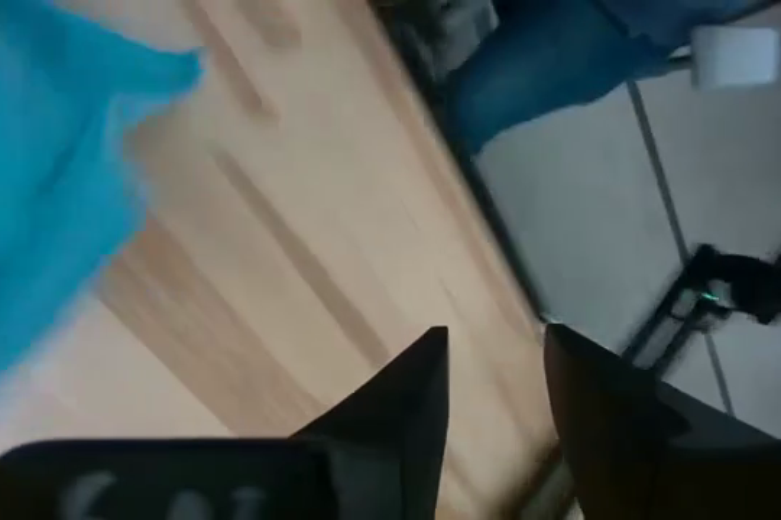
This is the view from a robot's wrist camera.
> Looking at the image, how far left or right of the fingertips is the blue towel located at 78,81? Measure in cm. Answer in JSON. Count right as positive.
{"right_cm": -18.4}
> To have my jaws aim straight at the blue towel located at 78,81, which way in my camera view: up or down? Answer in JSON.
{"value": "up"}
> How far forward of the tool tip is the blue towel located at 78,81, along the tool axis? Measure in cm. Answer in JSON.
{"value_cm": 13.5}
